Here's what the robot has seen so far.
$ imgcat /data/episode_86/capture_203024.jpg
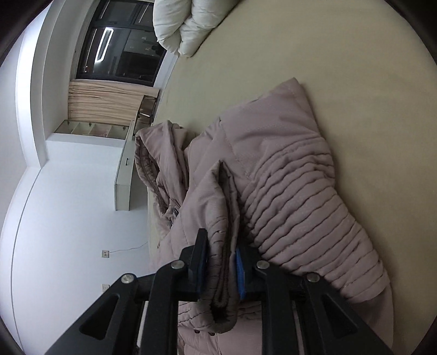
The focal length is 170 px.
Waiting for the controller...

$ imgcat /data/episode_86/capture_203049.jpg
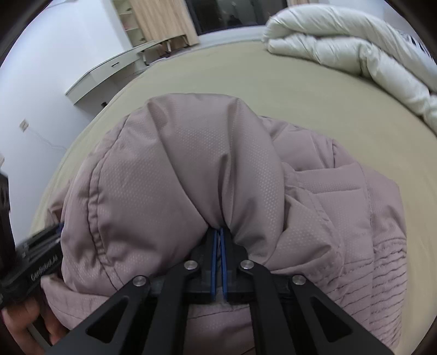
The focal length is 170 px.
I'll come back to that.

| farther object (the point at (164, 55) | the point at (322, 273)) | The point at (164, 55) |
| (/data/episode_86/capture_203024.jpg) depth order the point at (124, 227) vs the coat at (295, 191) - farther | The point at (124, 227) |
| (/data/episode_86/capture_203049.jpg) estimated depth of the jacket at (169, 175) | 0.09 m |
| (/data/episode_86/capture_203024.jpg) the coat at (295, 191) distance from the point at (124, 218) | 2.07 m |
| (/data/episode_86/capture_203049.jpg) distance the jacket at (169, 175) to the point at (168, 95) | 0.07 m |
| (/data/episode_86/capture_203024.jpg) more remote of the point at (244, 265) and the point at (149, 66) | The point at (149, 66) |
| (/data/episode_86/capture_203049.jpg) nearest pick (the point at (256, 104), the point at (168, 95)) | The point at (168, 95) |
